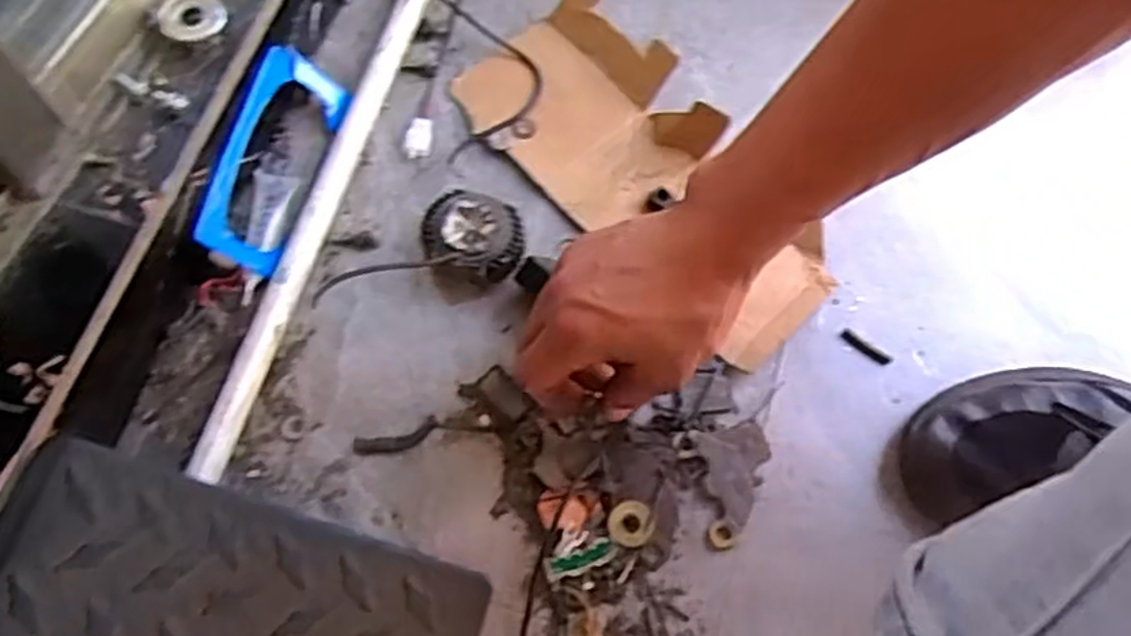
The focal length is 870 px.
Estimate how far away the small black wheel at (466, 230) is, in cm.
58.6
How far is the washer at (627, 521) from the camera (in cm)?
53.8
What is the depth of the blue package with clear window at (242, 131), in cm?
59.3
